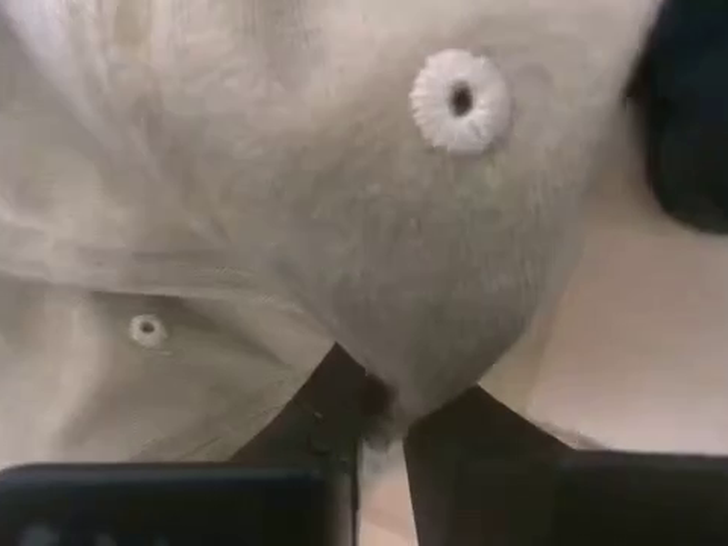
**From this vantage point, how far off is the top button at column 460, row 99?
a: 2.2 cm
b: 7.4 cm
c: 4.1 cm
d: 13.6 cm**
b: 7.4 cm

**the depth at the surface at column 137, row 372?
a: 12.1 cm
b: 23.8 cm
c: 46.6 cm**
a: 12.1 cm

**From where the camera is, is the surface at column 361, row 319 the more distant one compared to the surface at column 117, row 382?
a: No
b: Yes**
a: No

